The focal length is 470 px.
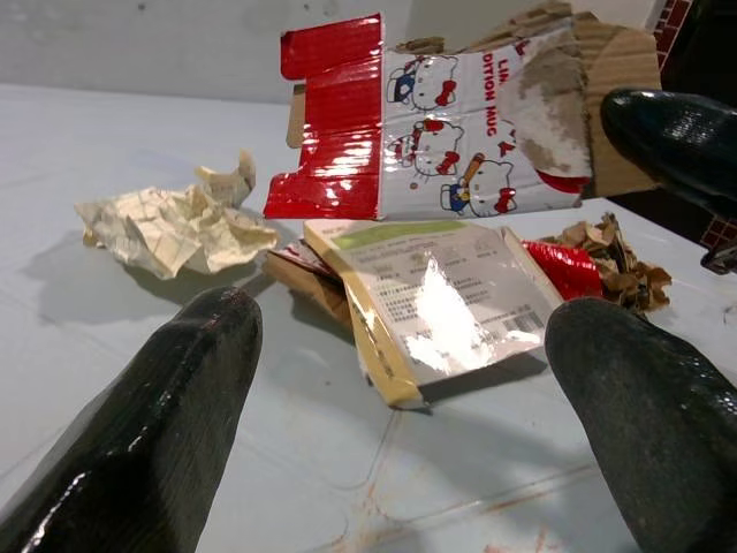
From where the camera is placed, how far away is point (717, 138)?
0.512ft

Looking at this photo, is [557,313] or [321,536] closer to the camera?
[557,313]

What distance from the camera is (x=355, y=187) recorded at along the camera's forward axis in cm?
21.1

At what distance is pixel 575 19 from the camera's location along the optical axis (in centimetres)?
18.5

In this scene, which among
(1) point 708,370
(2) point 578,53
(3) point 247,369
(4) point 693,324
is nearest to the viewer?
(1) point 708,370

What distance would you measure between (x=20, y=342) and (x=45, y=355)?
0.052 feet

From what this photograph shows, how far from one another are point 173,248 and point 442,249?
0.144 m

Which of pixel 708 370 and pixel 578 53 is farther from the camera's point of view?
pixel 578 53

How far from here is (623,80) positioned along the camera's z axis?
180mm

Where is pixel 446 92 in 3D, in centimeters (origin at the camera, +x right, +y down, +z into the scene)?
(3.2, -8.3, 20.6)

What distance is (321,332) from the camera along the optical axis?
24.2 centimetres

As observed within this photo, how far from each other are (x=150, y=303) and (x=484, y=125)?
0.188 m

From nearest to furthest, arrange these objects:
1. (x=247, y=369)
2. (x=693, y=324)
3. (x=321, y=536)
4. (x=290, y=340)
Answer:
(x=247, y=369), (x=321, y=536), (x=290, y=340), (x=693, y=324)

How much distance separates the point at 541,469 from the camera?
0.190 meters

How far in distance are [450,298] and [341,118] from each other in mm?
105

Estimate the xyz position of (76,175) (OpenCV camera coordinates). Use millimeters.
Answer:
(-246, -86, 382)

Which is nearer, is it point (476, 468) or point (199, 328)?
point (199, 328)

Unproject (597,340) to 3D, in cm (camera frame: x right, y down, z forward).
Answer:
(4.1, 1.1, 8.5)

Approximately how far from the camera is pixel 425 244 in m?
0.267

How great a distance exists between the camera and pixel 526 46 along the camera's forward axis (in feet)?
0.635

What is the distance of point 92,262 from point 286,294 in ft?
0.382

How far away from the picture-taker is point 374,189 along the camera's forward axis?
0.208 m

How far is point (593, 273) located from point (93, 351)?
261mm
